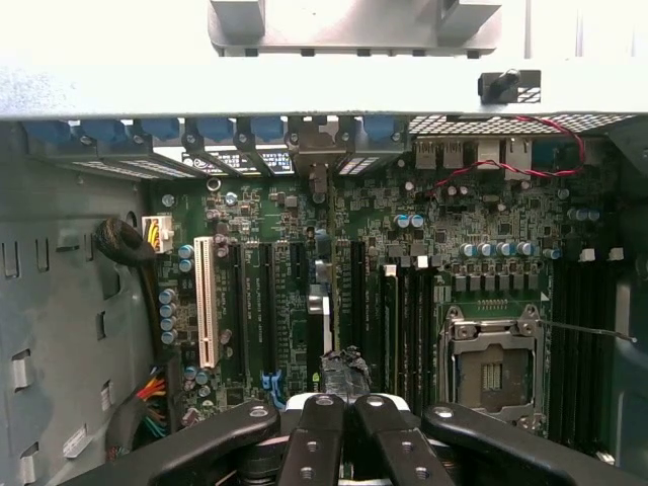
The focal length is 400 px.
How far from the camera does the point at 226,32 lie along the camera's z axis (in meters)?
0.271

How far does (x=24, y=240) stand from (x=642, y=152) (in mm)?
305

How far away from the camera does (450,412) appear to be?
0.103 m

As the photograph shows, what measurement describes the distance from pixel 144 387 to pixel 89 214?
4.20 inches

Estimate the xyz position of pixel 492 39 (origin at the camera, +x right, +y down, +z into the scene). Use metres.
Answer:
(0.121, -0.148, 0.282)

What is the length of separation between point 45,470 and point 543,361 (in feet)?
0.981

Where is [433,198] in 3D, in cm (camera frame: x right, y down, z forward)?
(7.5, -3.3, 27.1)

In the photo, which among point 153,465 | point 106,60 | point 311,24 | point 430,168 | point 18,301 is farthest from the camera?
point 311,24

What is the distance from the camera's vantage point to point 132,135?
155 mm

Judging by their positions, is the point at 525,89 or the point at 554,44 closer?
the point at 525,89

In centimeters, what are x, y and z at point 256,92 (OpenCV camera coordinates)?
(-2.0, -4.6, 11.7)

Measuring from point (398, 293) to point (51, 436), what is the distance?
0.203 m

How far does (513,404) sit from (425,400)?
0.065 m

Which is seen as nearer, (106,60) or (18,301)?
(106,60)

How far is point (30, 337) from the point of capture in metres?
0.157

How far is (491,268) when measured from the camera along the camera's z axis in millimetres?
277

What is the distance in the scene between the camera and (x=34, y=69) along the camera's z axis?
0.367 ft

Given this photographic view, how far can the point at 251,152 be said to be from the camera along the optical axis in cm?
16.3

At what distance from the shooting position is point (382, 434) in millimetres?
90

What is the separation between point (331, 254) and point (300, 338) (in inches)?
3.57

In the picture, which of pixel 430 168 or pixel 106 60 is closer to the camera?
pixel 106 60

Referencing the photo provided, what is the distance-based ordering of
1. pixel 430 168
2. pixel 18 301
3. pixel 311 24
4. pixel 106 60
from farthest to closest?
pixel 311 24 → pixel 430 168 → pixel 18 301 → pixel 106 60

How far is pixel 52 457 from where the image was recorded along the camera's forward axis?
0.550ft
